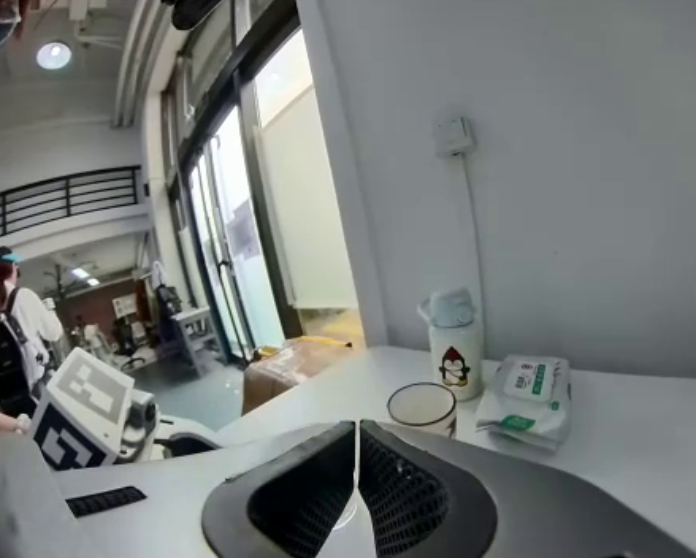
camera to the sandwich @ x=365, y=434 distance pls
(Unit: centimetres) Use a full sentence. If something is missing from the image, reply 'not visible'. not visible
